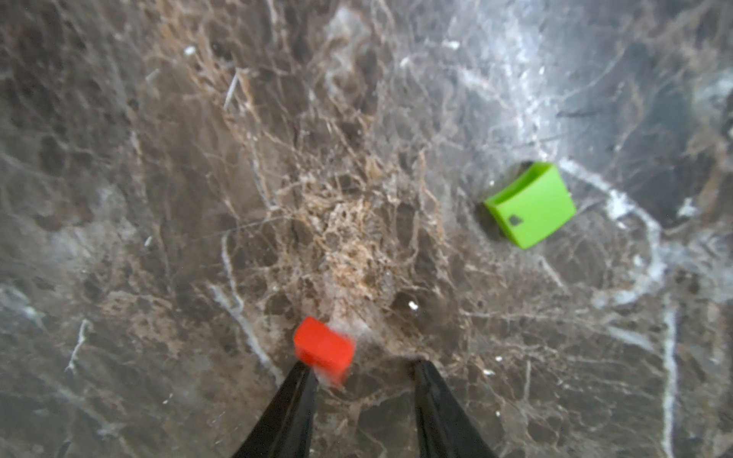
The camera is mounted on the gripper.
To get to the small red cap at (324,349), must the green cap at (533,207) move right or left in the picture? Return JSON.
=> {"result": "left"}
Relative to the photo, should the small red cap at (324,349) be pushed down or up so it arrives at the green cap at (533,207)? Return JSON.
=> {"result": "up"}
